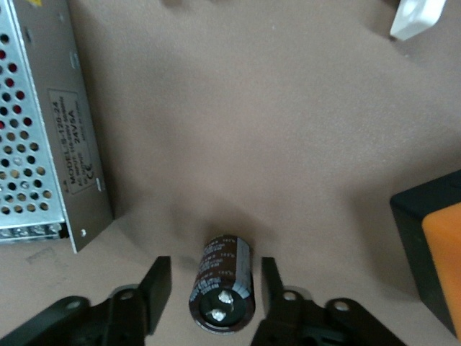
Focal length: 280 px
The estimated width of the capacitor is 2.6 centimetres.
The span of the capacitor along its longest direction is 4.7 centimetres.
